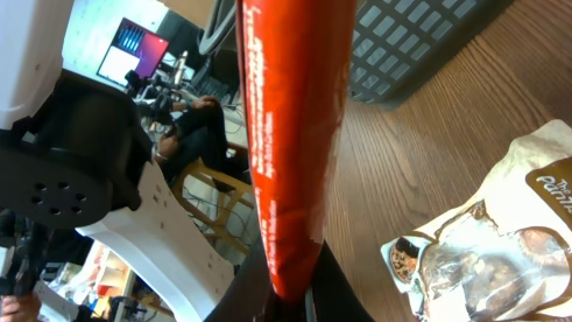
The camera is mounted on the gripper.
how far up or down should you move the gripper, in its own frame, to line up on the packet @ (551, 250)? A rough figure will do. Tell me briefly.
You'd move 6 inches down.
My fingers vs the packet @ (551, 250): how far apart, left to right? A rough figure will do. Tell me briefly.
That's 8 inches to the right.
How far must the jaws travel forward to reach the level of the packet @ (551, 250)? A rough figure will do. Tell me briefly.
6 inches.
